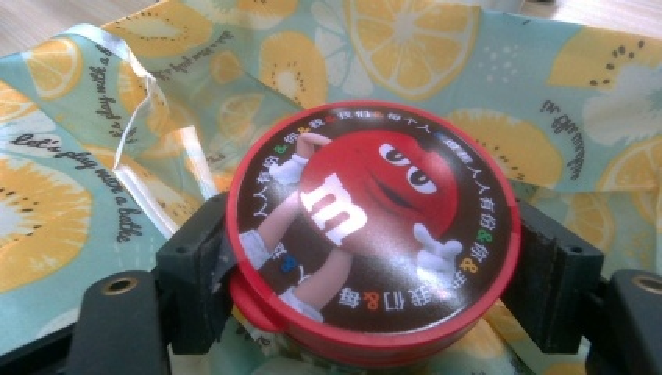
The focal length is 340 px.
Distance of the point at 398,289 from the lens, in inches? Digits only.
2.5
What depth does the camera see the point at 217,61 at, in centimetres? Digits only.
16.3
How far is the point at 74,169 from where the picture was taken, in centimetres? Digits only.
9.4
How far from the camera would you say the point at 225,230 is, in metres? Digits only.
0.075
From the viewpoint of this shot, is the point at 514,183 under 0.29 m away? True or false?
True
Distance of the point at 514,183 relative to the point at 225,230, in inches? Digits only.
4.1
